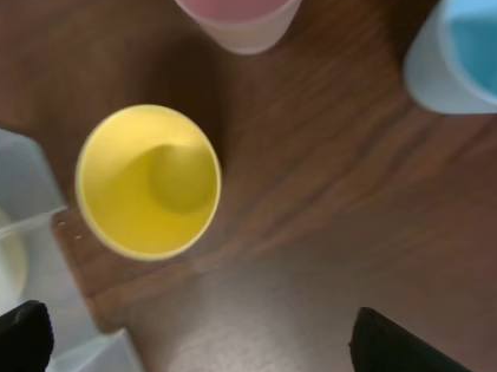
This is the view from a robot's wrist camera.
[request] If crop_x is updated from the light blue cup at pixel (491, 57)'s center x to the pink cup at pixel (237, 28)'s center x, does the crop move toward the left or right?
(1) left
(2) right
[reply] (1)
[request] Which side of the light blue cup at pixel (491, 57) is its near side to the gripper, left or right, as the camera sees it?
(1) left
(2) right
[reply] (1)
